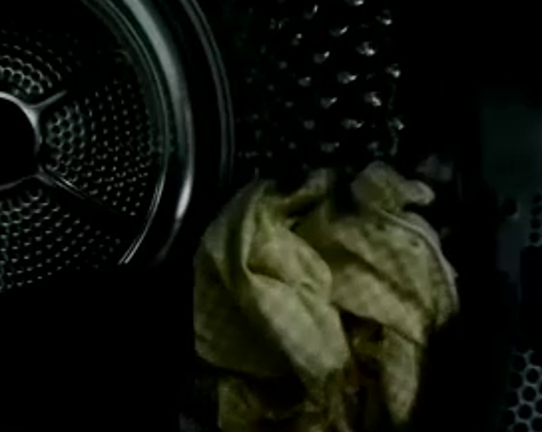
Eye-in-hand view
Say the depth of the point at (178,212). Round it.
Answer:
0.41 m
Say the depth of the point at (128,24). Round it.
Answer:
0.31 m
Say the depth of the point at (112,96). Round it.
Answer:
0.34 m
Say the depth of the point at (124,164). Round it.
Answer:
0.38 m
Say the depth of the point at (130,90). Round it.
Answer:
0.35 m
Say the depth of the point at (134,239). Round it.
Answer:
0.40 m
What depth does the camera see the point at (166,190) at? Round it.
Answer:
0.40 m
